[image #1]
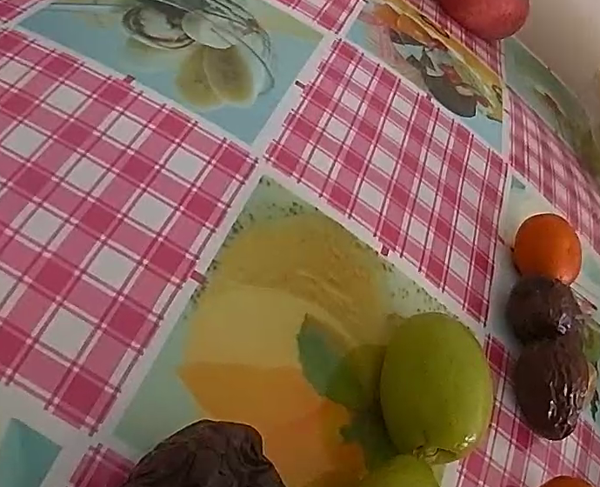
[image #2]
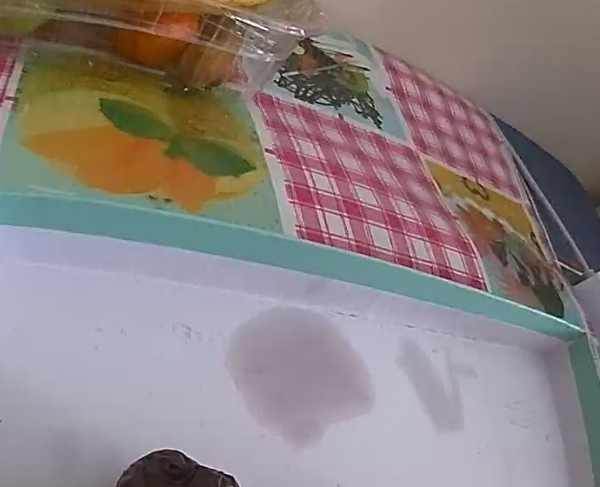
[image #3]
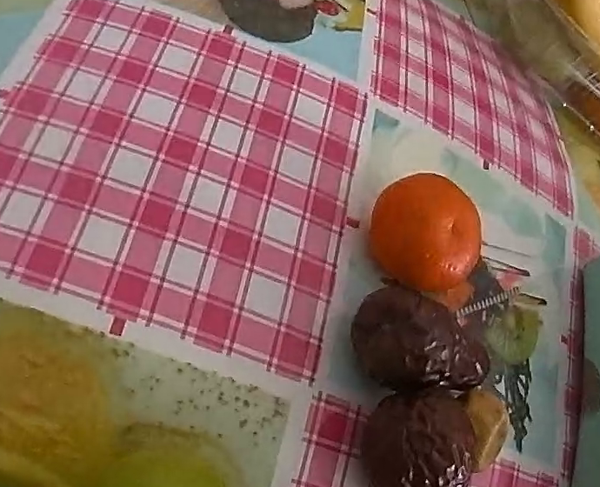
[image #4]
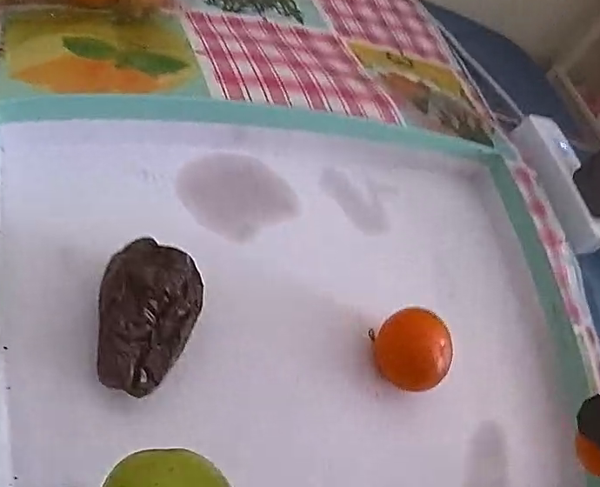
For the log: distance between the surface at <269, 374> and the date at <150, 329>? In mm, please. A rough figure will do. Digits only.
60

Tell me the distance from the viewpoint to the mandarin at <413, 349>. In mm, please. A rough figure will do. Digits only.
220

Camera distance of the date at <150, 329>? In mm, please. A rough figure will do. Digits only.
176

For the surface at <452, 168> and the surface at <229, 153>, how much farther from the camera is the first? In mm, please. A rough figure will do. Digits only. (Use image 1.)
76

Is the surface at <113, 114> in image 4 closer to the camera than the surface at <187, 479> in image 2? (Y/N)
N

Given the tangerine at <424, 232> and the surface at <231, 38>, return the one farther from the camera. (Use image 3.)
surface at <231, 38>

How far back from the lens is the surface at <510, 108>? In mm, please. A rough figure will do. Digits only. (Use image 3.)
271

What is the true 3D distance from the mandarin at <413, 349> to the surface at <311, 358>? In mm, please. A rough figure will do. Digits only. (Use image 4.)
44

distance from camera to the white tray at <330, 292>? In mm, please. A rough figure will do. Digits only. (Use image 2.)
202

